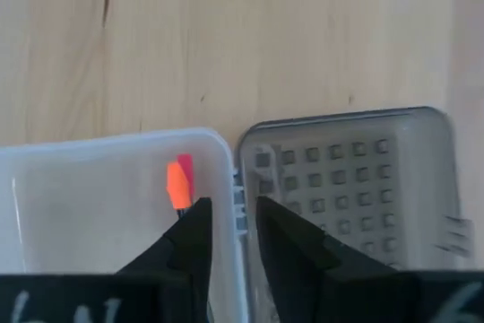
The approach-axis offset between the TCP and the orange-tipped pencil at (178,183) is 6 centimeters.
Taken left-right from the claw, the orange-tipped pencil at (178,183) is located 3 centimeters to the left.
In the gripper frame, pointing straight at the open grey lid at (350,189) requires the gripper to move down.
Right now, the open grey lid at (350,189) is 11 centimeters from the gripper tips.
